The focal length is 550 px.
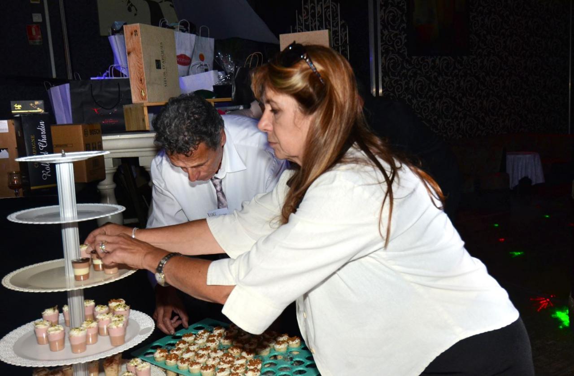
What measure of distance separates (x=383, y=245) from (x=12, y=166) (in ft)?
7.06

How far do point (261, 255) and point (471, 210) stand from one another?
20.4 feet

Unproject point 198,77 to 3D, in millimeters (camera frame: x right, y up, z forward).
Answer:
(-568, 713, 3543)

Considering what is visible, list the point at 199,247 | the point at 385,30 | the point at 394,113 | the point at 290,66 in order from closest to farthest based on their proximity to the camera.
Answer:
1. the point at 290,66
2. the point at 199,247
3. the point at 394,113
4. the point at 385,30

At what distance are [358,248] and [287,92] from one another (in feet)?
1.15

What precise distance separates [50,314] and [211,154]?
739mm

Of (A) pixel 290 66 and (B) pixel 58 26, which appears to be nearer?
(A) pixel 290 66

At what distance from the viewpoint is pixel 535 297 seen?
3562 millimetres

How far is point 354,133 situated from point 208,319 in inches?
52.7

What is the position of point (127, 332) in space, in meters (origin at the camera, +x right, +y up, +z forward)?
(-0.44, -0.40, 1.50)

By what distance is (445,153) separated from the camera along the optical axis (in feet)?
7.97

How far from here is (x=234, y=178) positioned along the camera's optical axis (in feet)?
7.55

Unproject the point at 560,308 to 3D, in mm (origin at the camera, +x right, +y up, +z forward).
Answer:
(1659, -730, 3328)

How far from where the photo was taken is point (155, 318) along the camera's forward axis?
2.21 m

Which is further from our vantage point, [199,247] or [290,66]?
[199,247]

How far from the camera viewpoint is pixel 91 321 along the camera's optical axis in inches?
58.9

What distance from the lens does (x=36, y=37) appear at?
4398 millimetres

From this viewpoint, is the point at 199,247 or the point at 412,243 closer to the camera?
the point at 412,243

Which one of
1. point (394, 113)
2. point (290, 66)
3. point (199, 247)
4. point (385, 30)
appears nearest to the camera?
point (290, 66)

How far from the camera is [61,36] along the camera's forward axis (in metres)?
4.58

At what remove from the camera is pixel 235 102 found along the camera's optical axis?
10.3ft

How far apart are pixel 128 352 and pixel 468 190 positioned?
670 centimetres

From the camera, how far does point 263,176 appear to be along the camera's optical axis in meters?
2.40
